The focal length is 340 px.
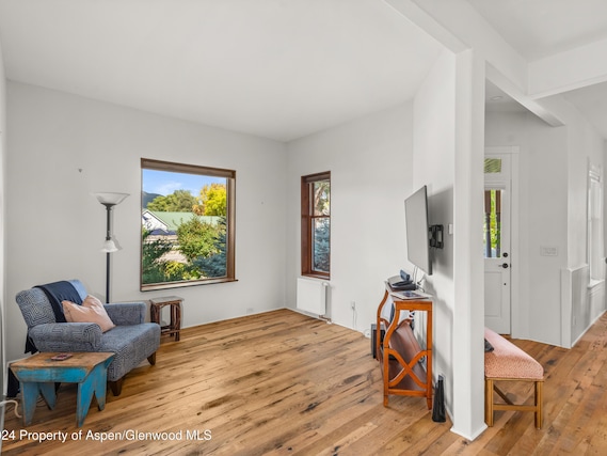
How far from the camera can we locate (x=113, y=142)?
3893mm

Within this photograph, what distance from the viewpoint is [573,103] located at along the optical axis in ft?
11.6

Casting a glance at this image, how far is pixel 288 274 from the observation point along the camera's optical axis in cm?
539

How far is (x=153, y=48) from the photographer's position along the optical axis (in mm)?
2683

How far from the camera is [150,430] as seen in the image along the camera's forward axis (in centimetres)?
226

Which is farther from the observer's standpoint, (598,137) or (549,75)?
(598,137)

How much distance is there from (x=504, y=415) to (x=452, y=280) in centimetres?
101

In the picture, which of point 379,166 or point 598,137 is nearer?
point 379,166

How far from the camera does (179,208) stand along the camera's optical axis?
453 cm

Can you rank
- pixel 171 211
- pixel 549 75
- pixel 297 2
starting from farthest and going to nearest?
pixel 171 211 > pixel 549 75 > pixel 297 2

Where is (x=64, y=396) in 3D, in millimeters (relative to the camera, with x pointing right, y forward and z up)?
(-1849, 2740, -1307)

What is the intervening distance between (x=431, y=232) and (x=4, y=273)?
3.63 m

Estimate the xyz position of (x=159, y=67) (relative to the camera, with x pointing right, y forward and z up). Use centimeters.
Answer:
(-123, 300, 138)

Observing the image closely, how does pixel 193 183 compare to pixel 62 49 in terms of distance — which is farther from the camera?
pixel 193 183

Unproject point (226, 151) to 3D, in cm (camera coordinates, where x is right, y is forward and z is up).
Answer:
(-106, 479, 106)

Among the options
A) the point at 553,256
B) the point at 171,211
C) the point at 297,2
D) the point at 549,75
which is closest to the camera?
the point at 297,2

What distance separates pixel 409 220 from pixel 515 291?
6.33ft

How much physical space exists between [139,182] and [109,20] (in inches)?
79.8

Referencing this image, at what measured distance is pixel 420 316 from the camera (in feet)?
10.5

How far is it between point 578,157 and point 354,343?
336 centimetres

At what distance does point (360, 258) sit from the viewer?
4.20 metres

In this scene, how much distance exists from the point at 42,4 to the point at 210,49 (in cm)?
103

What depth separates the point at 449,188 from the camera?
2347 mm
